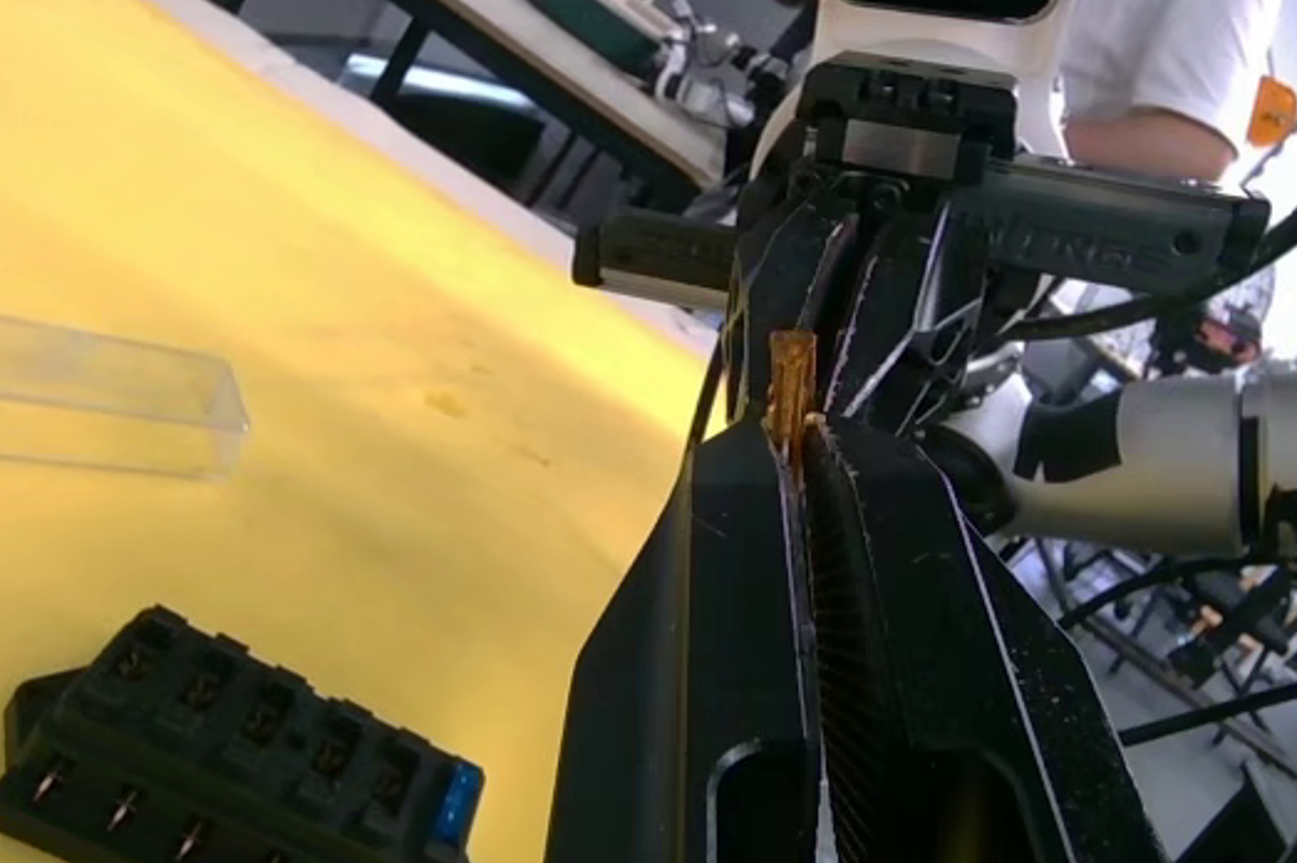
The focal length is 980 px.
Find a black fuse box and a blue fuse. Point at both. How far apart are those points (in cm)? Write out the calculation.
Black fuse box: at (182, 765), depth ≈ 19.1 cm
Blue fuse: at (457, 809), depth ≈ 21.4 cm
Gap in the image plane ≈ 5.3 cm
Depth gap = 21.4 - 19.1 = 2.3 cm
Total distance = √(gap in the image plane² + depth gap²) = √(5.3² + 2.3²) = 5.8 cm
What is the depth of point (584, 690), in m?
0.06
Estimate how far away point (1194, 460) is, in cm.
34.1
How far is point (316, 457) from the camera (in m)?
0.34
